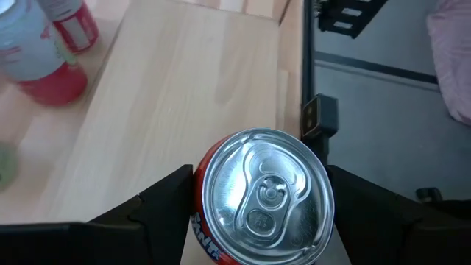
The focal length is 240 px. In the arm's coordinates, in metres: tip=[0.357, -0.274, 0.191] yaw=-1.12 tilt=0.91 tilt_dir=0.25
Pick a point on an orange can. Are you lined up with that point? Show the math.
Orange can: pixel (262, 199)
Spot straight below the gripper: (259, 177)
Offset right in the picture ≈ -0.002 m
Offset up in the picture ≈ -0.013 m
Picture right, in the arm's axes = (cos(yaw), sin(yaw)) = (cos(-1.12), sin(-1.12)) = (0.436, -0.900)
Picture up, in the arm's axes = (-sin(yaw), cos(yaw)) = (0.900, 0.436)
Move = offset right × picture right + offset up × picture up = -0.002 × (0.436, -0.900) + (-0.013) × (0.900, 0.436) = (-0.013, -0.004) m
New position = tip + move = (0.357, -0.274) + (-0.013, -0.004) = (0.344, -0.278) m
Distance to move = √((-0.013)² + (-0.004)²) = 0.014 m
Lined up (within 0.02 m)? 0.014 < 0.02, so yes
